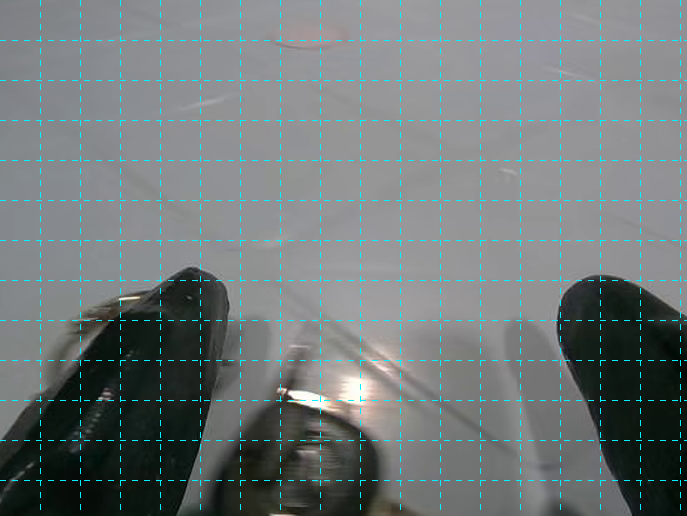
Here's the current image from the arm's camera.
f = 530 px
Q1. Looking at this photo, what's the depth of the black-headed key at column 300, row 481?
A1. About 3.8 inches

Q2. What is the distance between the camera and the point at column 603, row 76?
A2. About 10.5 inches

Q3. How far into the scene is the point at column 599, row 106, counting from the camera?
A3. About 9.5 inches

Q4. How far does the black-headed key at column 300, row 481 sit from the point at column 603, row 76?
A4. About 10.1 inches

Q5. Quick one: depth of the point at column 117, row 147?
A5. About 8.0 inches

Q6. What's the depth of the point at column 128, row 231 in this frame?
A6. About 6.5 inches

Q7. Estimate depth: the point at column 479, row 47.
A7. About 11.6 inches

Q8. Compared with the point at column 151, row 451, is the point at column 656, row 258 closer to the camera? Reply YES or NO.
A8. NO

